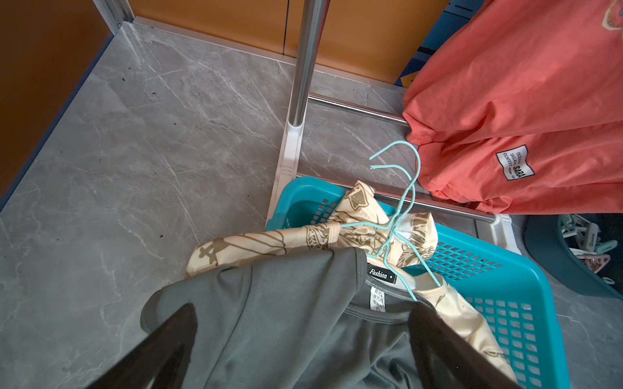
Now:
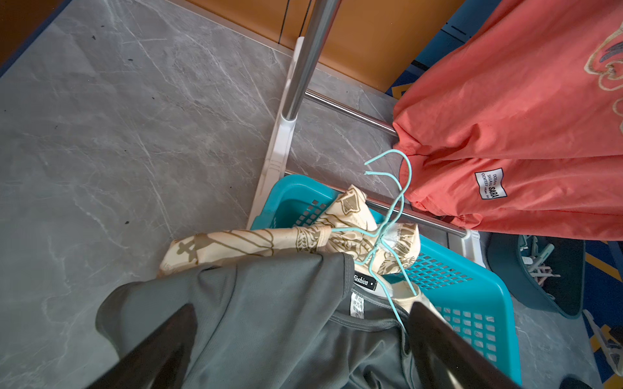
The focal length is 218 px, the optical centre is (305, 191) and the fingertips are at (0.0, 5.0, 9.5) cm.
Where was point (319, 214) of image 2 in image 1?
[331, 212]
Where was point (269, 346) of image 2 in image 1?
[289, 338]
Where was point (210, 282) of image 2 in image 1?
[228, 281]
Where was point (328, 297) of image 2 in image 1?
[341, 290]
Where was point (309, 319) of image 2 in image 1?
[324, 312]
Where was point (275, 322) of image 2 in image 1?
[292, 315]
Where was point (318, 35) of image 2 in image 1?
[311, 38]
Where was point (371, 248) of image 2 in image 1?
[385, 241]
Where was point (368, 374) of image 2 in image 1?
[394, 367]
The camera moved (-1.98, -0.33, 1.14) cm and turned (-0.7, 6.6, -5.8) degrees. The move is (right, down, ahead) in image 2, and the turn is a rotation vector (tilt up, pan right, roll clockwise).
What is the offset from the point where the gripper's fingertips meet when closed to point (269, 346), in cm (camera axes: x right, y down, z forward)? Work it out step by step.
Same point in image 1: (289, 338)
Lens distortion: small
Without the rotation = (289, 338) rotated by (0.7, -6.6, 5.8) degrees = (249, 333)
Disparity in x = 249 - 269 = -20 px
Pixels from centre = 249 - 305 = -56 px
Depth = (focal length · move right - pixels from centre · move ahead) / disparity = (218 · (-1.98) - (-56) · 1.14) / (-20) = (-431.64 - (-63.84)) / (-20) = -367.8 / (-20) = 18.4 cm
Right of the camera ≈ -3.0 cm
Down from the camera ≈ 12.3 cm
Offset = (right, down, depth) - fingertips = (-3.0, 12.3, 18.4) - (0.0, 5.0, 9.5) = (-3.0, 7.3, 8.9) cm
If I closed now, would that point be between the fingertips? no
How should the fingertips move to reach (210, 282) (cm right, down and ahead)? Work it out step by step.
Same point in image 1: (228, 281)
Lens distortion: small
Without the rotation = (228, 281) rotated by (0.7, -6.6, 5.8) degrees = (190, 273)
Disparity in x = 190 - 210 = -20 px
Pixels from centre = 190 - 305 = -115 px
Depth = (focal length · move right - pixels from centre · move ahead) / disparity = (218 · (-1.98) - (-115) · 1.14) / (-20) = (-431.64 - (-131.1)) / (-20) = -300.54 / (-20) = 15.0 cm
Right of the camera ≈ -6.6 cm
Down from the camera ≈ 6.0 cm
Offset = (right, down, depth) - fingertips = (-6.6, 6.0, 15.0) - (0.0, 5.0, 9.5) = (-6.6, 1.0, 5.5) cm
If I closed now, would that point be between the fingertips? no
